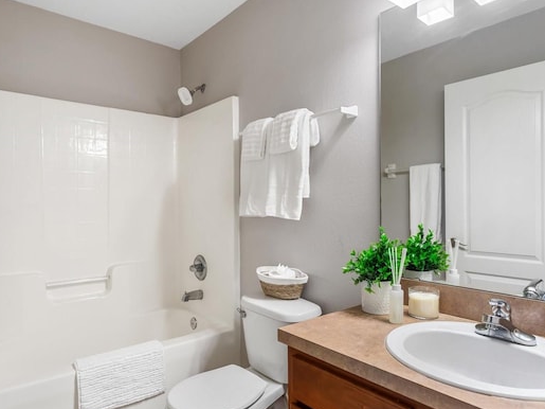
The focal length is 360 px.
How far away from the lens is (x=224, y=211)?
2440 millimetres

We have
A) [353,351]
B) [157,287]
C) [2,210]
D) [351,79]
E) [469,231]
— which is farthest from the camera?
[157,287]

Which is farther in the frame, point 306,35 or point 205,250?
point 205,250

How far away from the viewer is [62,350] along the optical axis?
2376 millimetres

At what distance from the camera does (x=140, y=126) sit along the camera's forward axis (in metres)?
2.79

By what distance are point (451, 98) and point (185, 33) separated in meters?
2.15

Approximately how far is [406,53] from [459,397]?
129 centimetres

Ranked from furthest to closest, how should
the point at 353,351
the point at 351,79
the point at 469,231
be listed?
the point at 351,79 → the point at 469,231 → the point at 353,351

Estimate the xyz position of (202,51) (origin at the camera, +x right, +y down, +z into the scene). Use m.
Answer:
(-0.54, -1.18, 2.82)

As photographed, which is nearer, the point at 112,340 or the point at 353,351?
the point at 353,351

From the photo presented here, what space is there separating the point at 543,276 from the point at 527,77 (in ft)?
2.10

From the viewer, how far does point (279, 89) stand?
2.10m

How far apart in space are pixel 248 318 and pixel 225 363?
0.59 metres

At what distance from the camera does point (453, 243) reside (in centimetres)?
138

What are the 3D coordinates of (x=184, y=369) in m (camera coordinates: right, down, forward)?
(-0.49, 0.93, 2.05)

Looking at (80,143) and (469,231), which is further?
(80,143)

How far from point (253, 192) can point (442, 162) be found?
3.27 feet

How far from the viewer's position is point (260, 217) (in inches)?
86.8

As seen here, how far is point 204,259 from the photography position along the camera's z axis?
2633mm

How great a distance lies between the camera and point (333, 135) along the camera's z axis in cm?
178

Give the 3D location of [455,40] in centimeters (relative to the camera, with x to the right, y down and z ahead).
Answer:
(69, -62, 139)

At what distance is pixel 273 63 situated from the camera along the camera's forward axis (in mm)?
2149

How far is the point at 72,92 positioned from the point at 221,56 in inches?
43.1
